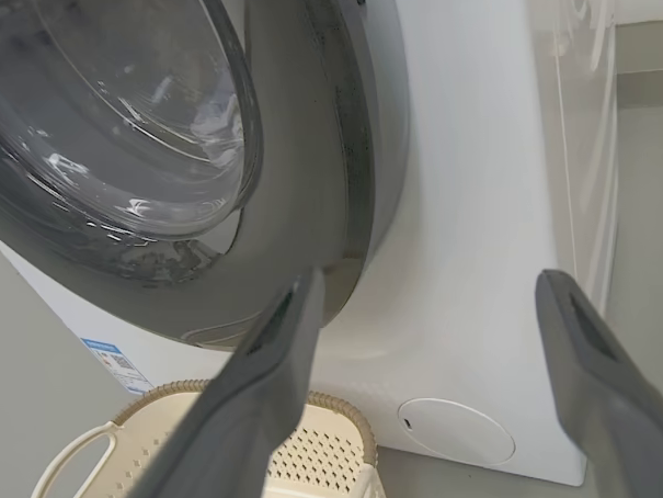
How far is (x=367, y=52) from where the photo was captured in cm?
22.1

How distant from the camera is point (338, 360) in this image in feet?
1.569

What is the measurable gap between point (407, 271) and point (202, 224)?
0.152 meters

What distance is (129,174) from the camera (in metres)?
0.485

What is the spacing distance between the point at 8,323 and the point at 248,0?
1007 millimetres

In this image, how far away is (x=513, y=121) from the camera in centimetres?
25.0

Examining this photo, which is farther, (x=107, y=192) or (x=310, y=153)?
(x=107, y=192)

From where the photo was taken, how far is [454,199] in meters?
0.301

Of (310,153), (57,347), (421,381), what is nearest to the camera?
(310,153)

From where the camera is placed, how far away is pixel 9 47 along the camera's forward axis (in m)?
0.447

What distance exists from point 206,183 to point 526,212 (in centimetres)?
27.1

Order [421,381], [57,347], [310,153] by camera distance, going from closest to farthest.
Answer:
1. [310,153]
2. [421,381]
3. [57,347]

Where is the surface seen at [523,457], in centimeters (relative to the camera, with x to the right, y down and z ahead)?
(16.6, 18.1, 46.3)

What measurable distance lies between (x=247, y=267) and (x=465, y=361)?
0.575ft

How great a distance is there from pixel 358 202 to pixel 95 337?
0.515 meters

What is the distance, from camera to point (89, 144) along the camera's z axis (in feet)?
1.604

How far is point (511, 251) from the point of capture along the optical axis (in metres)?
0.309

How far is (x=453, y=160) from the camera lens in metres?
0.283

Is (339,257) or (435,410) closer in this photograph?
(339,257)

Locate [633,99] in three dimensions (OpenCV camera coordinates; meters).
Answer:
(0.542, -0.267, 0.878)

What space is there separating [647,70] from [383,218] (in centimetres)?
81.7

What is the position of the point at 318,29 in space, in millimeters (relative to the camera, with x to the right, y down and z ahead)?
(-6, -89, 213)

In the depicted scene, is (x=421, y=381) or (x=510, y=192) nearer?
(x=510, y=192)
